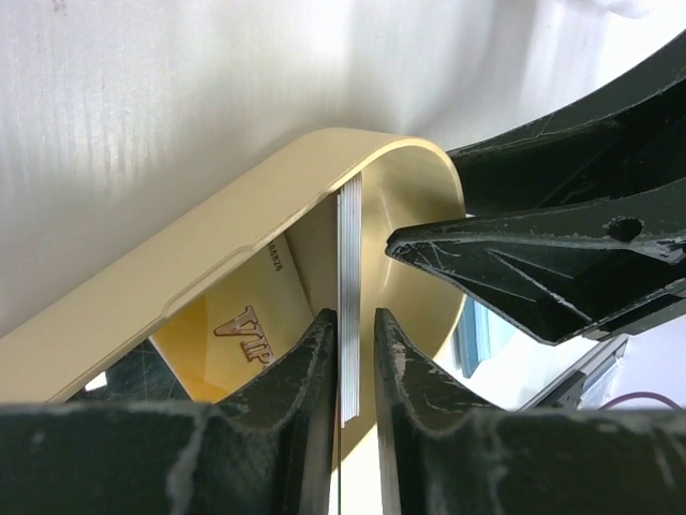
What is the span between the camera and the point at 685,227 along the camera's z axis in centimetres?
12.6

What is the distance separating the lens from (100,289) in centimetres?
12.2

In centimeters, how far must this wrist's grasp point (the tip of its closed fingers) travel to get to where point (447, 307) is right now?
6.4

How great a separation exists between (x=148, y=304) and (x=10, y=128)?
0.172ft

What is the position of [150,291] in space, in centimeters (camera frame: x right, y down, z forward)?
(-4.6, 0.8, 11.3)

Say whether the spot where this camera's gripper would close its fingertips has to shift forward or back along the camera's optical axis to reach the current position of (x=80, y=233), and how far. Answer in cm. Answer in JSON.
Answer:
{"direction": "back", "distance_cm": 2.2}

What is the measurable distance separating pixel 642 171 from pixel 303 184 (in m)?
0.13

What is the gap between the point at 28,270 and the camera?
0.400 ft

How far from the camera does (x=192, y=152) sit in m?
0.14

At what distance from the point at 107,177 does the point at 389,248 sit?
0.10 m

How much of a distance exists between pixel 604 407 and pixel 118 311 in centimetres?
80.1

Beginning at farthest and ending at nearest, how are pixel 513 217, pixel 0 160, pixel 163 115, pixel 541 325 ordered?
pixel 541 325
pixel 513 217
pixel 163 115
pixel 0 160

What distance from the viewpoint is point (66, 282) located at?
0.13 m

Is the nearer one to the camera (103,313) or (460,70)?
(103,313)

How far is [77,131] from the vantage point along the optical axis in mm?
120

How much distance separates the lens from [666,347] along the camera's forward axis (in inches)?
25.62

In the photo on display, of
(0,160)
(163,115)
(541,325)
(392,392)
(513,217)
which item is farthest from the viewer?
(541,325)

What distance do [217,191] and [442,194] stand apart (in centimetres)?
8.2

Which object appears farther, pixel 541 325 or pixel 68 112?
pixel 541 325

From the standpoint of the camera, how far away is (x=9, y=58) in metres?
0.11

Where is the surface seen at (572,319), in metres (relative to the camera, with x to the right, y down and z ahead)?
(0.089, 0.024, 0.175)

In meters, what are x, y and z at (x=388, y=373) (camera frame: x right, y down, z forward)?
(0.009, 0.023, 0.091)

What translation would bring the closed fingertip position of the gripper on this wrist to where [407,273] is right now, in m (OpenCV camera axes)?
(0.025, -0.012, 0.059)

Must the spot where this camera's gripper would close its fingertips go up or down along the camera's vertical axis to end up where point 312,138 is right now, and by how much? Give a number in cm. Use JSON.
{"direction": "up", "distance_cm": 5.8}

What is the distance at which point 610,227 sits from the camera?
139 mm

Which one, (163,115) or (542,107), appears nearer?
(163,115)

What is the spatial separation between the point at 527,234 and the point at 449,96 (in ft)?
0.31
